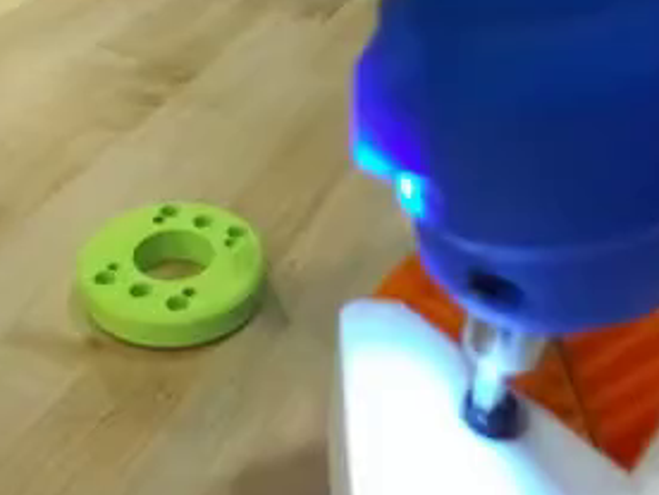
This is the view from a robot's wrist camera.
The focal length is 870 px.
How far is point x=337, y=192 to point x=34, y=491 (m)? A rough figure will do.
Point x=34, y=491 lies at a distance from point x=337, y=192 of about 0.23 m.
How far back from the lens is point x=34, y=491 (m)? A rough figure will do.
The distance between the lens and point x=34, y=491 is 0.33 m.
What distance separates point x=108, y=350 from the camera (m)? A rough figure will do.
Point x=108, y=350 appears at a camera distance of 0.39 m.
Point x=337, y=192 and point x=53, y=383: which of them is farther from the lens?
When point x=337, y=192 and point x=53, y=383 are compared by camera distance, the farther is point x=337, y=192.
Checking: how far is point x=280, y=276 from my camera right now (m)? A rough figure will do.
The camera is separated from point x=280, y=276 by 0.43 m.
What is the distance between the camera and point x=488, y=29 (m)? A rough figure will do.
The z-distance from the camera to point x=488, y=29 is 0.08 m.
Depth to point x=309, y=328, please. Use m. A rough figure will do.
As far as I can tell, point x=309, y=328 is 0.41 m from the camera.
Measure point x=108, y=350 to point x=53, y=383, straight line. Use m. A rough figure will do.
A string stretched from point x=108, y=350 to point x=53, y=383 would measure 0.03 m.
